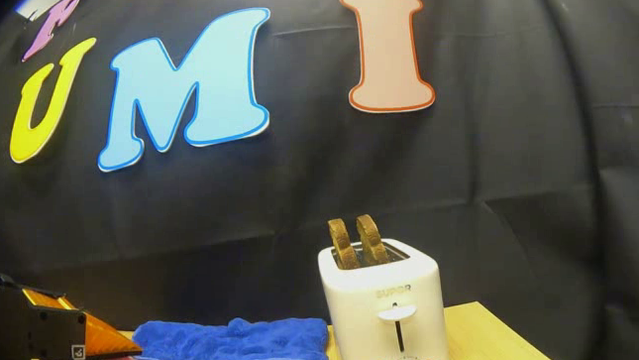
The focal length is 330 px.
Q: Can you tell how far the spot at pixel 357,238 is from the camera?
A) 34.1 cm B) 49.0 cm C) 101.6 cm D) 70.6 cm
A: B)
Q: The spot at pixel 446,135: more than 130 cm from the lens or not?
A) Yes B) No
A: B)
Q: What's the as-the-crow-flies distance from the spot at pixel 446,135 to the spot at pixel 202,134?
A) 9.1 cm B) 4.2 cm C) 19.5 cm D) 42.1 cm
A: D)
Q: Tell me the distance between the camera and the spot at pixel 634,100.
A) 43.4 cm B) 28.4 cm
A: B)
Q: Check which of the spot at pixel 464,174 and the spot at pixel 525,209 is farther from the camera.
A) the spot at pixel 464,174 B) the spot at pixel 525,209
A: A)
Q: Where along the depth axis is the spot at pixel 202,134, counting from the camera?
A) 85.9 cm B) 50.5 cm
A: B)
